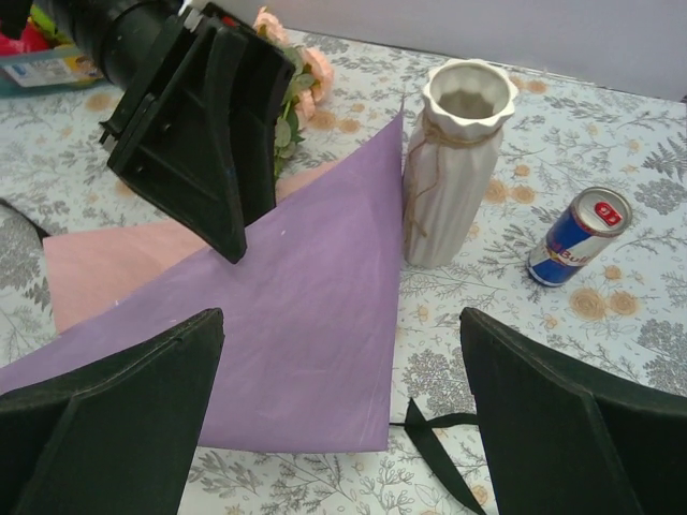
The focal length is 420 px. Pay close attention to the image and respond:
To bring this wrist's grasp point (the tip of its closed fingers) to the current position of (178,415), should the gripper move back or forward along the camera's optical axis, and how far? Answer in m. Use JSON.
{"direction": "back", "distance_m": 0.040}

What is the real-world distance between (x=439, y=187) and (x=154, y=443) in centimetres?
31.1

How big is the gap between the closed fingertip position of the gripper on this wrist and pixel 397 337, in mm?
340

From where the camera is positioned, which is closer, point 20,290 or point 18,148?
point 20,290

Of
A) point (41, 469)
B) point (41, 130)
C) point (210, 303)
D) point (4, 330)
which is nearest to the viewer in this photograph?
point (41, 469)

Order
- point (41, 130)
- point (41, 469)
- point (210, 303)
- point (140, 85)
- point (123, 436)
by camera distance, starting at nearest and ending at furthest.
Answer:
point (41, 469), point (123, 436), point (140, 85), point (210, 303), point (41, 130)

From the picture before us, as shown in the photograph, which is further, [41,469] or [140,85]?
[140,85]

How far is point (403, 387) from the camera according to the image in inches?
17.83

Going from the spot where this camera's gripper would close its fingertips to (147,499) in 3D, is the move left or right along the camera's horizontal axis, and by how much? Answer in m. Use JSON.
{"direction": "left", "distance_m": 0.042}

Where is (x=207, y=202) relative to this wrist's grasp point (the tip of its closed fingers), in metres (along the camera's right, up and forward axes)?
(-0.074, 0.052, 0.083)

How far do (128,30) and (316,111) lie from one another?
1.396 feet

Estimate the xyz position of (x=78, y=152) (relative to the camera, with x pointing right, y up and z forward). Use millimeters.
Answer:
(-388, 160, 610)

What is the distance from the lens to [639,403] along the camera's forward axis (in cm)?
6.5

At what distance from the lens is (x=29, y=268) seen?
1.738ft

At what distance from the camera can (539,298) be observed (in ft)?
1.610

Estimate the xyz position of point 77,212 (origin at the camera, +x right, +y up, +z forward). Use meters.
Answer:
(-0.360, 0.067, 0.565)

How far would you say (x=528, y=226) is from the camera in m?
0.532

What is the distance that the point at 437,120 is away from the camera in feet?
1.028

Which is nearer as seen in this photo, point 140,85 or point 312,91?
point 140,85

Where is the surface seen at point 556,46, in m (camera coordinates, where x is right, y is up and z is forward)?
(0.317, 0.322, 0.622)

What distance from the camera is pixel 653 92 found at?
0.633m

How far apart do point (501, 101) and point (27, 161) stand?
649 millimetres

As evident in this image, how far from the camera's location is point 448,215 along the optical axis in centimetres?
39.9

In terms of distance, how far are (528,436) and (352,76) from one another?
25.78 inches

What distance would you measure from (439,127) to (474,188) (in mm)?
74

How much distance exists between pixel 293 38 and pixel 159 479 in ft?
2.444

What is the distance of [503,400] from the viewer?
107 millimetres
